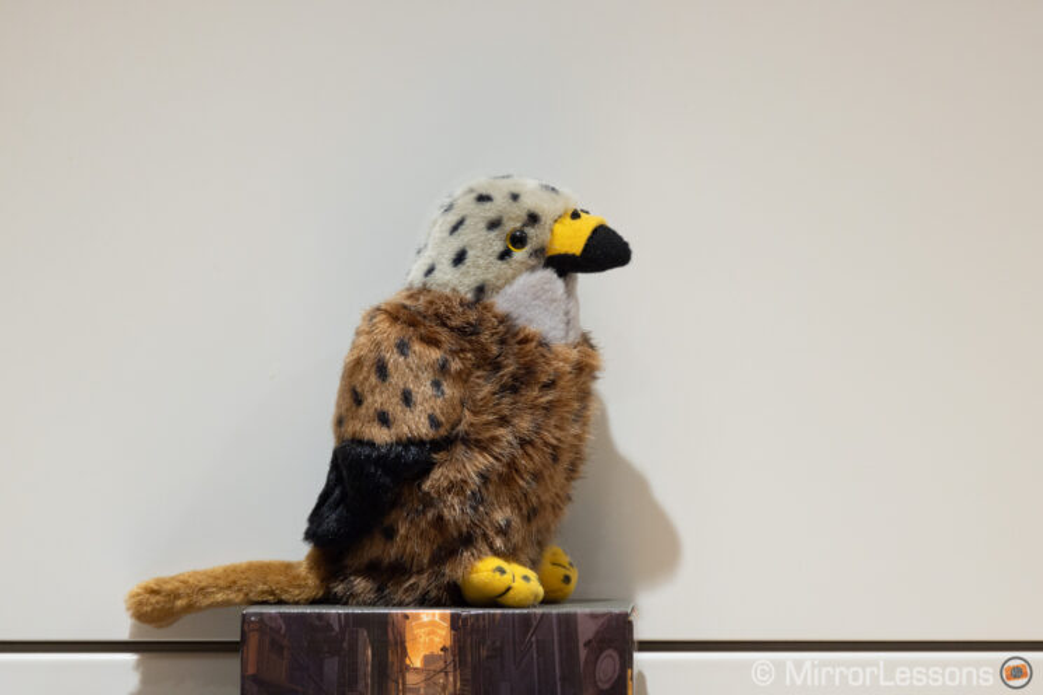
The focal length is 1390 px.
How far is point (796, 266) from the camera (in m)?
0.622
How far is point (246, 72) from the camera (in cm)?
62.5
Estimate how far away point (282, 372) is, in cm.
61.2
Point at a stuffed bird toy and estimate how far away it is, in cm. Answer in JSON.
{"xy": [446, 425], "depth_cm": 52.8}
